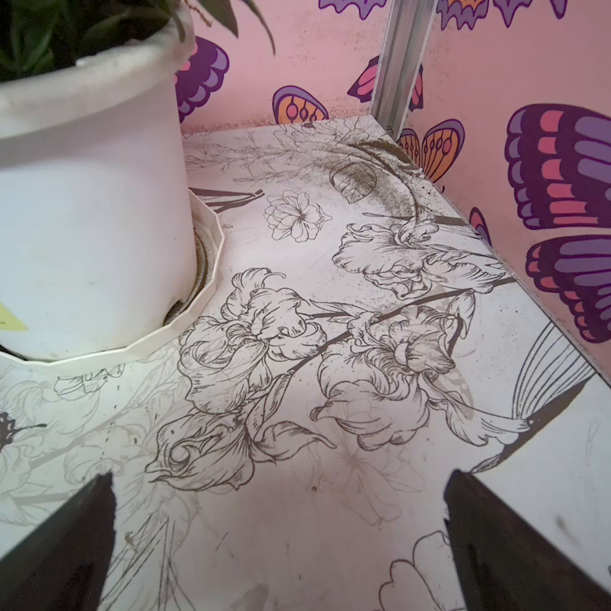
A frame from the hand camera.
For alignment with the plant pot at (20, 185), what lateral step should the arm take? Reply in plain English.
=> Compared with the fingertips, the plant pot at (20, 185) sits off to the side by 8.8 centimetres to the left.
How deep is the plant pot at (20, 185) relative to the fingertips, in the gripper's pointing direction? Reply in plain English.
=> Only counting the approach direction, the plant pot at (20, 185) is forward of the fingertip plane by 5.5 centimetres.
